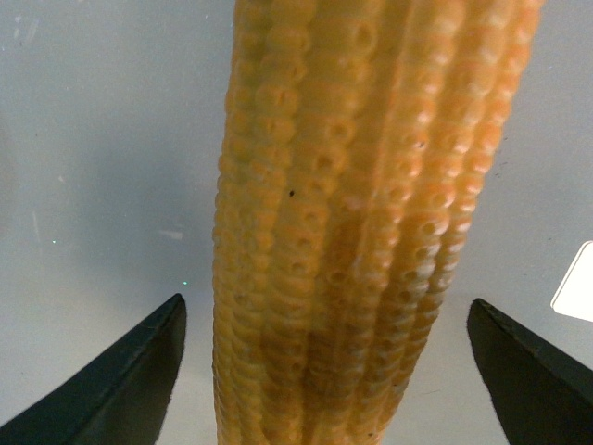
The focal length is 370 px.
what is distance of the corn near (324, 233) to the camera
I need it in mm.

59

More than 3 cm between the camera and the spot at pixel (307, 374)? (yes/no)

yes

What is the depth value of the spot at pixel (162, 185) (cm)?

10.8

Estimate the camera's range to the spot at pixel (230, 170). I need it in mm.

65

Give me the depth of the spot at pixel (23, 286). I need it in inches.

4.8

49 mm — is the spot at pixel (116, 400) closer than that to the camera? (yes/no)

no

